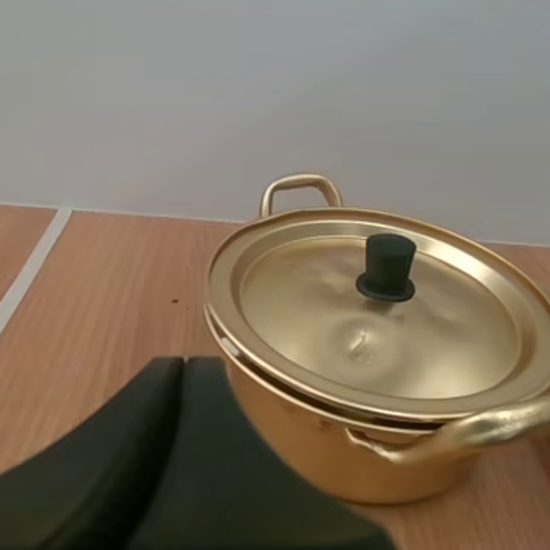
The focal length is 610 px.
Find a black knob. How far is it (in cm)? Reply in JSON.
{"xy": [389, 256], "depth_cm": 27.2}
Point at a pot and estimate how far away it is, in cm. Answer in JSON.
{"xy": [392, 350], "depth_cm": 25.6}
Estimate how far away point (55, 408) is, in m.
0.310
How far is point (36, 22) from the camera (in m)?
0.428
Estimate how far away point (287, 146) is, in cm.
47.0
